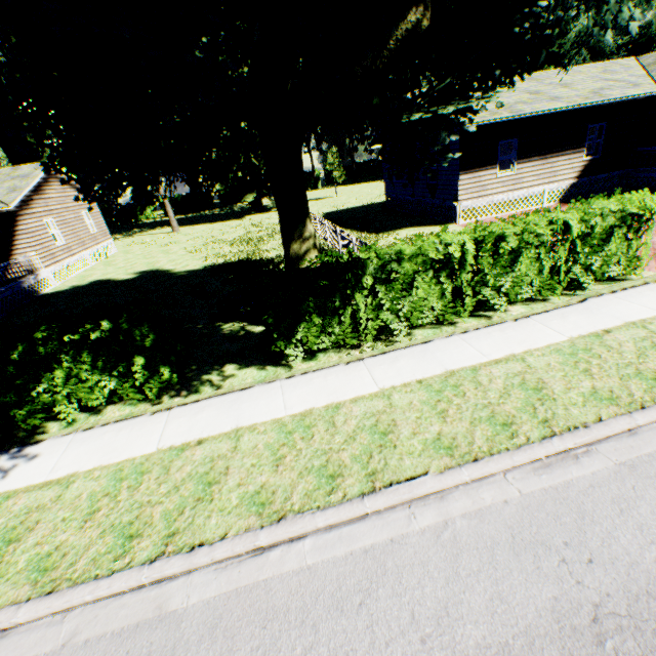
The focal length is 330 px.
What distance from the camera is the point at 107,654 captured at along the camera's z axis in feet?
10.7

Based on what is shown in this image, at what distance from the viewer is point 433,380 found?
604 centimetres

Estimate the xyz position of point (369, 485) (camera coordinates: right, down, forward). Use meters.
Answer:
(0.55, 2.08, 4.33)

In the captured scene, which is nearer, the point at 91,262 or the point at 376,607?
the point at 376,607

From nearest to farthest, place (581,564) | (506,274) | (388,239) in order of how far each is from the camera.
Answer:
(581,564)
(506,274)
(388,239)

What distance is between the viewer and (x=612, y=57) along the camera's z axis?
51.3 meters

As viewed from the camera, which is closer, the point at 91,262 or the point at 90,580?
the point at 90,580

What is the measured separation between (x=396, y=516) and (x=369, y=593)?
892 mm

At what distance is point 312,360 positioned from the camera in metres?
7.53

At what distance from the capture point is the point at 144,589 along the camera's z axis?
3.73m

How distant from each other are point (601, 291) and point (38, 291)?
25651mm

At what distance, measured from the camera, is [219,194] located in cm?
5778

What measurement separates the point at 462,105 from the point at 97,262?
27.0 meters

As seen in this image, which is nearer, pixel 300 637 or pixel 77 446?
pixel 300 637

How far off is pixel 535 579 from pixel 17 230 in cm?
2499

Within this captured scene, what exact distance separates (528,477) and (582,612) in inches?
56.3

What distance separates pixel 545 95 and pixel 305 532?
2134cm

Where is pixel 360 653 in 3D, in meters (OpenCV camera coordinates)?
(0.29, 2.94, 2.96)

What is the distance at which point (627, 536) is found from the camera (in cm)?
345

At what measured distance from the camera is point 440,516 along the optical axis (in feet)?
13.0

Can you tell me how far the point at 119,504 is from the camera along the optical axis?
4.68 meters

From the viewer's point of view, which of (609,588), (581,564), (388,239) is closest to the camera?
(609,588)

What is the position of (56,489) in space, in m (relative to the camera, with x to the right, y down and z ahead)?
(-4.23, 2.52, 5.12)
